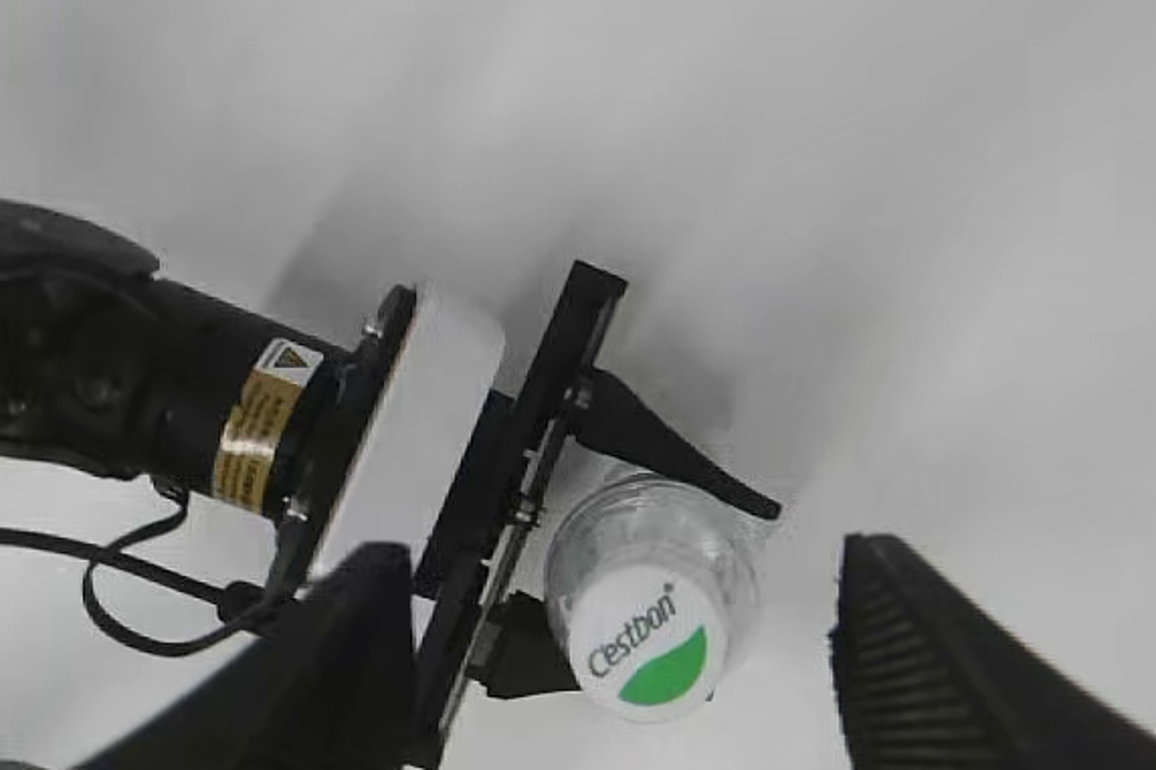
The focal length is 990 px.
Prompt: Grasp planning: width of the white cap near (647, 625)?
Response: 3.3 cm

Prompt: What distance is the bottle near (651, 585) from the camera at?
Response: 21.1 cm

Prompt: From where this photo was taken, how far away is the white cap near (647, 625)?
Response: 20.9 cm

